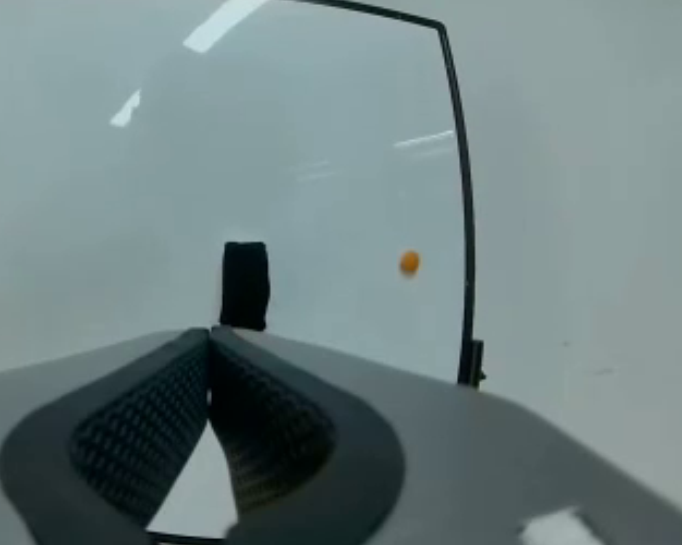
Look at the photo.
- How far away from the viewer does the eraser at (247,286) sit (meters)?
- 0.408 m
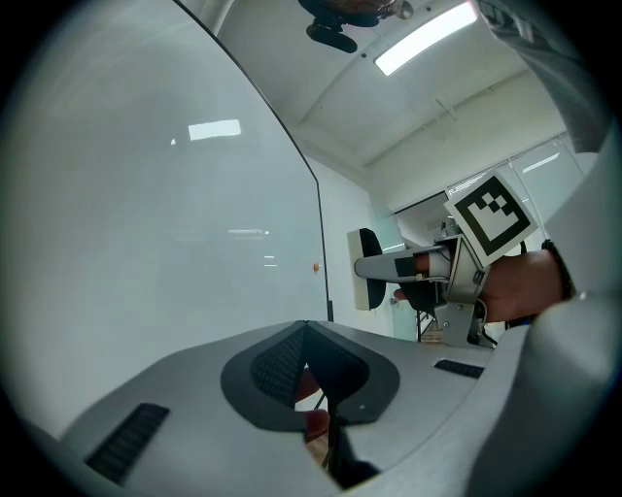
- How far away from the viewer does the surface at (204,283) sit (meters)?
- 0.133 m
